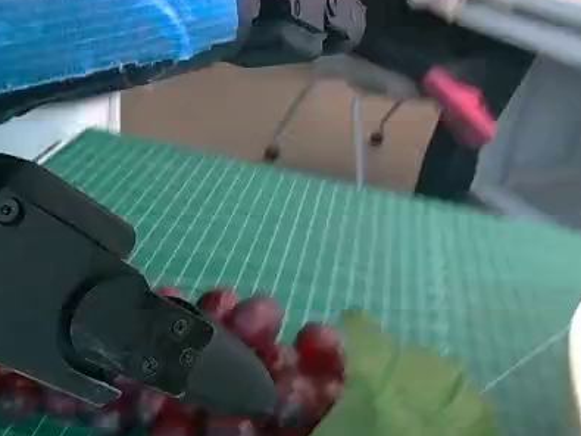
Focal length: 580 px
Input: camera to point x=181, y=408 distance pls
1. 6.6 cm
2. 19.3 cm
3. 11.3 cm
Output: 2
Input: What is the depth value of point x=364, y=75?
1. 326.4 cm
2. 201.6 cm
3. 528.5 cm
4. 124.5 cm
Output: 2
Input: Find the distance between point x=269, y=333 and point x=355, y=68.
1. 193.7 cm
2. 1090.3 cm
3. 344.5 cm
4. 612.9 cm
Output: 1
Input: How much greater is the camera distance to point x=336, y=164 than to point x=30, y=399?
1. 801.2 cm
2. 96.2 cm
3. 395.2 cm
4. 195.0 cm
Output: 4
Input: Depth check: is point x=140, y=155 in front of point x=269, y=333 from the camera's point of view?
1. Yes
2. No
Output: 2
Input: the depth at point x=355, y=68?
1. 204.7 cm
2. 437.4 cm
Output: 1
